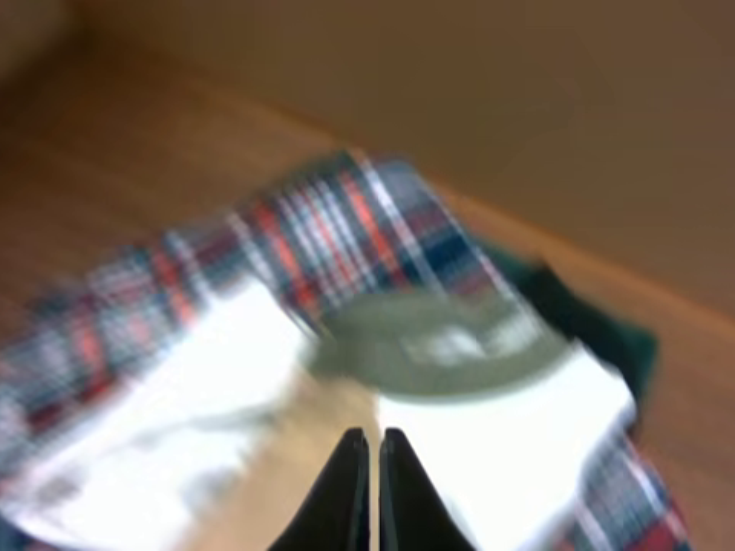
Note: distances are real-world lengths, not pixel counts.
Q: distance between the point at (561, 218) and the point at (133, 274)?
Answer:
Measured point to point, the point at (561, 218) and the point at (133, 274) are 24.8 centimeters apart.
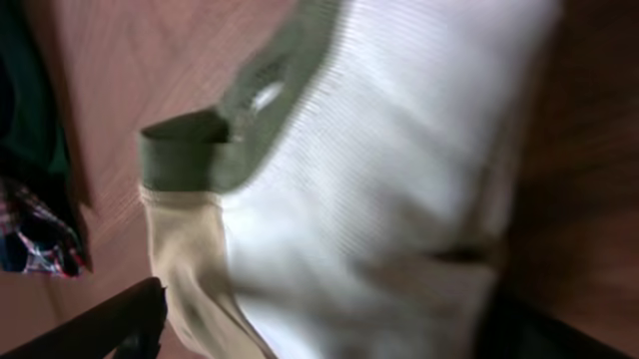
Q: distance between the point at (201, 71) and the point at (107, 209)?
Answer:
Measured point to point, the point at (201, 71) and the point at (107, 209) are 20.4 centimeters apart.
